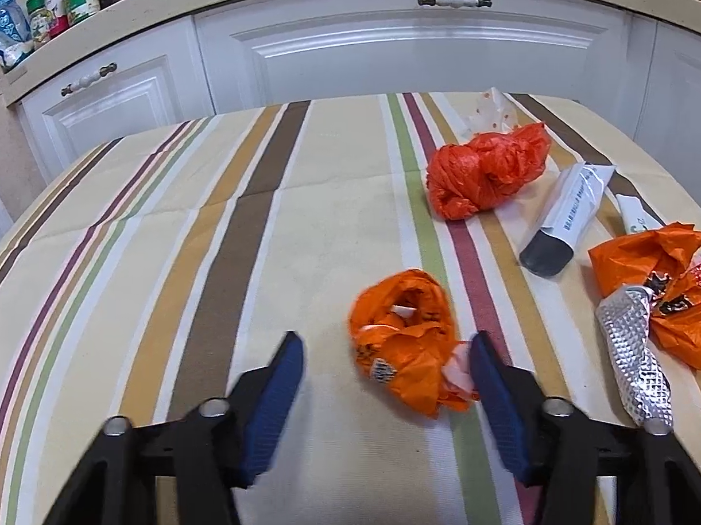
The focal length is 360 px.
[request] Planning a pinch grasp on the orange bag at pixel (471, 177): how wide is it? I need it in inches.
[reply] 1.8 in
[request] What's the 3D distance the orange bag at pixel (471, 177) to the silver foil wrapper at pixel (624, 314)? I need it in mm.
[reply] 115 mm
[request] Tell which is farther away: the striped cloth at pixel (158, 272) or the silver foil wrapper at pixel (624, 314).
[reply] the striped cloth
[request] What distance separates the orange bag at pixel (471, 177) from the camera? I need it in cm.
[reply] 20.2 cm
